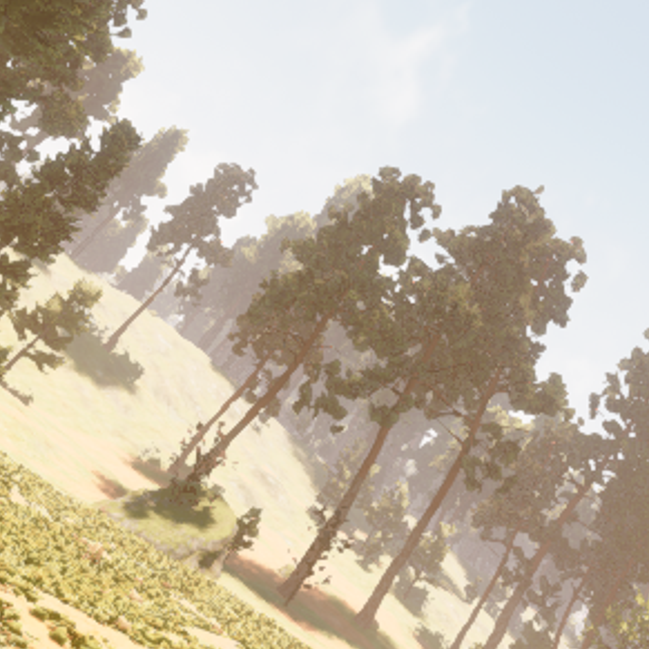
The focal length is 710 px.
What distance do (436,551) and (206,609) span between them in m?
51.5

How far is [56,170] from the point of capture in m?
43.0

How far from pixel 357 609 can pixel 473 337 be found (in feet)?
81.6

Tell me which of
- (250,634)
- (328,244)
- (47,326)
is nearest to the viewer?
(250,634)

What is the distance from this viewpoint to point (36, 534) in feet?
78.7

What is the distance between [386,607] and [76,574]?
2117 inches

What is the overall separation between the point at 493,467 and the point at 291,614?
18669 millimetres

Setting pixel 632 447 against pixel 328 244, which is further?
pixel 632 447

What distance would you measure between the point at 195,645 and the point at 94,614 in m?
3.29

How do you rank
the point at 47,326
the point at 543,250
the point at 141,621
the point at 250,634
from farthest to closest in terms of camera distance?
the point at 543,250
the point at 47,326
the point at 250,634
the point at 141,621

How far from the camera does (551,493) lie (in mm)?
73489

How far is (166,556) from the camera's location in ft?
119

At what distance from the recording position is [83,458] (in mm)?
51182

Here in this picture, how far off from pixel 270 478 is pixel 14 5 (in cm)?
5897

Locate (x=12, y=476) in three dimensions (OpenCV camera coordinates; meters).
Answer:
(-10.84, 5.32, 29.47)

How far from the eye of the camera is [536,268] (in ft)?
203

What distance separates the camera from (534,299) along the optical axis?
60179mm

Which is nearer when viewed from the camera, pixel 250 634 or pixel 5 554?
pixel 5 554

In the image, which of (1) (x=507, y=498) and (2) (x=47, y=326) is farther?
(1) (x=507, y=498)

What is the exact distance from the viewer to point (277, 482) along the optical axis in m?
84.2

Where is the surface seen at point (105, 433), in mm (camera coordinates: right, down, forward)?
(-16942, 8605, 64592)

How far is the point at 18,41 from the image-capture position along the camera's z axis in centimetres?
3916

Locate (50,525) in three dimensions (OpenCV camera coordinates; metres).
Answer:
(-8.42, 6.33, 26.09)
